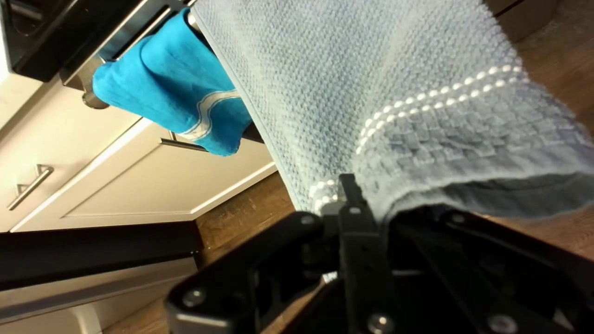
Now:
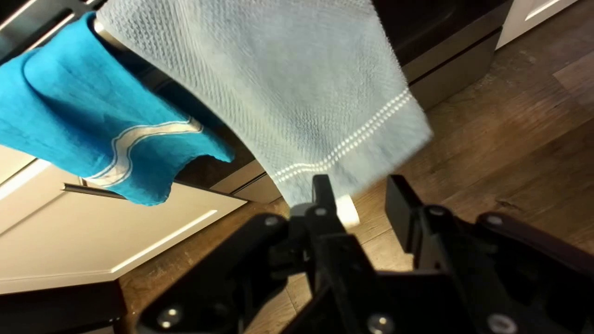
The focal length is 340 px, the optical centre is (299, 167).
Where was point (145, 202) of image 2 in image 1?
[221, 153]
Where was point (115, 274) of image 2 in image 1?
[194, 215]
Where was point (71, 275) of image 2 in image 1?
[161, 214]
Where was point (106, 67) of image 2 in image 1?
[196, 49]
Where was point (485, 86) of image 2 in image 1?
[549, 33]
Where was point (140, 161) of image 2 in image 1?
[217, 120]
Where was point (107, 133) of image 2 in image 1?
[194, 98]
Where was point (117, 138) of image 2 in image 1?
[200, 101]
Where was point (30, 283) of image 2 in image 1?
[133, 218]
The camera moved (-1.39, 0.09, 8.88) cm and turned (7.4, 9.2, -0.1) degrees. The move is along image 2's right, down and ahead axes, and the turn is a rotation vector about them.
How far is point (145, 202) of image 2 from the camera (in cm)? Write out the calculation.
In image 1: (221, 153)
Lens distortion: small
Corrected for the turn = (221, 153) rotated by (-7.4, -9.2, 0.1) degrees = (160, 197)
Parallax in x = 160 − 145 = 15 px
Pixels from centre = 160 − 299 = -139 px
Depth = (focal length × move right − pixels from centre × move ahead) / parallax = (340 × (-1.39) − (-139) × 8.88) / 15 = (-472.6 − (-1234.32)) / 15 = 761.72 / 15 = 50.8 cm
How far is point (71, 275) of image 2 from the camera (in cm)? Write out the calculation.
In image 1: (161, 214)
Lens distortion: small
Corrected for the turn = (161, 214) rotated by (-7.4, -9.2, 0.1) degrees = (87, 266)
Parallax in x = 87 − 71 = 16 px
Pixels from centre = 87 − 299 = -212 px
Depth = (focal length × move right − pixels from centre × move ahead) / parallax = (340 × (-1.39) − (-212) × 8.88) / 16 = (-472.6 − (-1882.56)) / 16 = 1409.96 / 16 = 88.1 cm
